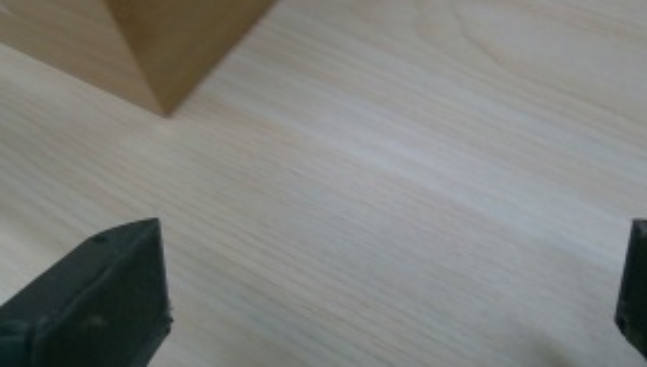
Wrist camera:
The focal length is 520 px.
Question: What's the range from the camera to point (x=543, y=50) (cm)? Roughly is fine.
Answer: 15 cm

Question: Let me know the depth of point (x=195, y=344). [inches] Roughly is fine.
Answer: 5 in

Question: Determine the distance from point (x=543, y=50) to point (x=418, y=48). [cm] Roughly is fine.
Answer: 4 cm

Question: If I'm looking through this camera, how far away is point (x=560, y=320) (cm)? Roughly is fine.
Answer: 11 cm

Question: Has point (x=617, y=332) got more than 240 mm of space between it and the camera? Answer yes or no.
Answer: No

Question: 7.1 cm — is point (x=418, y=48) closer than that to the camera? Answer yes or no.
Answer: No

